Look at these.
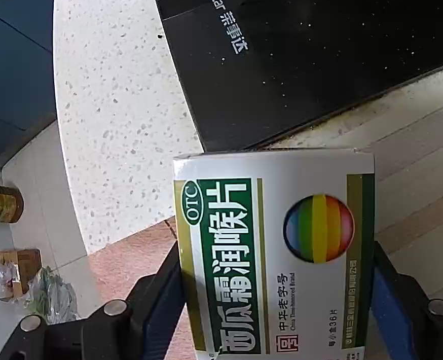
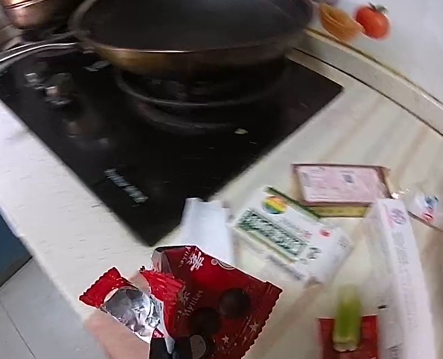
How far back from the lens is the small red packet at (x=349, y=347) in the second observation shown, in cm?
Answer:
26.3 centimeters
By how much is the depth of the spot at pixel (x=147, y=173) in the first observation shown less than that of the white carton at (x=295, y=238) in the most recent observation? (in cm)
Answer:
17.4 centimeters
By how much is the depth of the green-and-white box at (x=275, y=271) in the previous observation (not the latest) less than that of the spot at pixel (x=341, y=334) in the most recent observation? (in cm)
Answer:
16.3 centimeters
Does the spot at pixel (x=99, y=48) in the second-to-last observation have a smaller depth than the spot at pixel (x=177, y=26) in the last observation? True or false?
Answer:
True
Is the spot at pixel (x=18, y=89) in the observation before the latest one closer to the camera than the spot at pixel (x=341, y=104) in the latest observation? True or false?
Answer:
False
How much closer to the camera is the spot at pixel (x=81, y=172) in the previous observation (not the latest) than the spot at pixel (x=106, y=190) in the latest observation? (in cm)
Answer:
20.1 centimeters
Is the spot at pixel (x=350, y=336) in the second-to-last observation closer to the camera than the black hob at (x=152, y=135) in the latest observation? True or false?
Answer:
True
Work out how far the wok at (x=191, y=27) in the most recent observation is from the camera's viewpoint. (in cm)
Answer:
47.8 centimeters
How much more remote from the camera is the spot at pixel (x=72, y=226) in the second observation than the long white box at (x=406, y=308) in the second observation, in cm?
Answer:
10.1 centimeters
